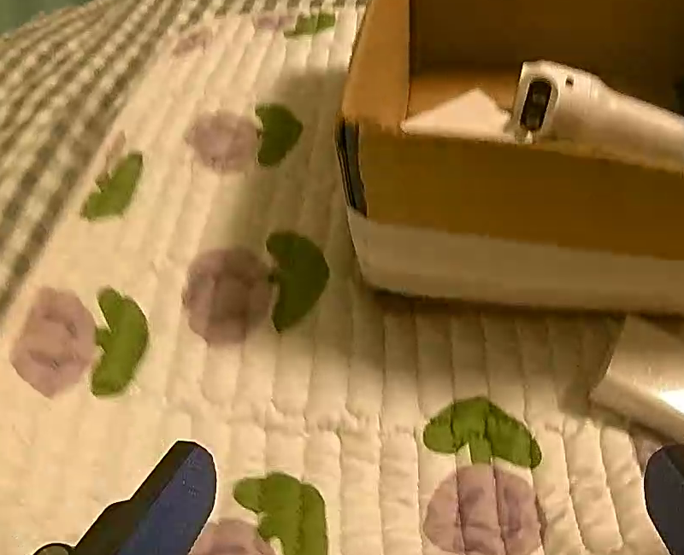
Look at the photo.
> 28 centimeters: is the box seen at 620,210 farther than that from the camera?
no
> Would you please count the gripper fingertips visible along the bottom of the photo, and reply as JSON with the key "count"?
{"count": 2}
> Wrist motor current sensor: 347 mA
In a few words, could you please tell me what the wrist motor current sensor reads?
347 mA
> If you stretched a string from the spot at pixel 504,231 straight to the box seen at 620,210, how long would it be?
3.9 centimeters
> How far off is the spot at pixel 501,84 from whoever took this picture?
30.2 centimeters
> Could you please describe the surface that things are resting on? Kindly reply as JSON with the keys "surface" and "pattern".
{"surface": "quilted fabric", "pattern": "purple flowers with green leaves on a cream background"}
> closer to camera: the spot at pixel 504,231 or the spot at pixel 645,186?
the spot at pixel 645,186
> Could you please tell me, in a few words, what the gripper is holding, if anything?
Nothing; it is empty.
